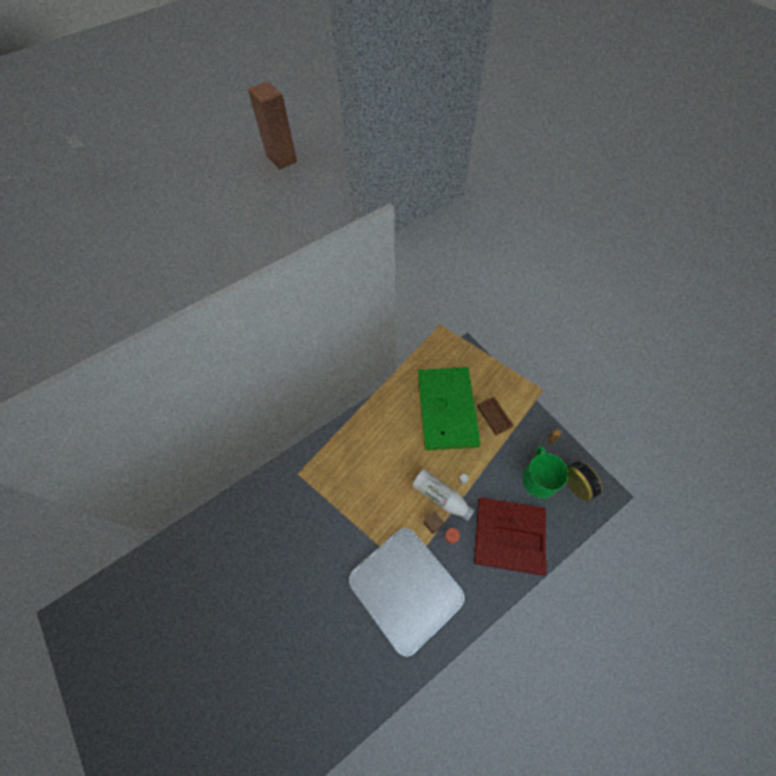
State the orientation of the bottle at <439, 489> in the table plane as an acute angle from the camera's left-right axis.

Around 37 degrees.

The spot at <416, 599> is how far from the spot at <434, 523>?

Around 6.2 inches.

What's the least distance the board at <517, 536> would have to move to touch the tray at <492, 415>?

Around 6.4 inches.

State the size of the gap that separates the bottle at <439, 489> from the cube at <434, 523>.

Around 0.7 inches.

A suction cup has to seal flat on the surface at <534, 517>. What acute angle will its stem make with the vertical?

Around 0 degrees.

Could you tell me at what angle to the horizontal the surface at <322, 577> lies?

Around 0 degrees.

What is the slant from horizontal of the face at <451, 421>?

Around 0 degrees.

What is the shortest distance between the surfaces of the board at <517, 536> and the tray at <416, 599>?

Around 2.2 inches.

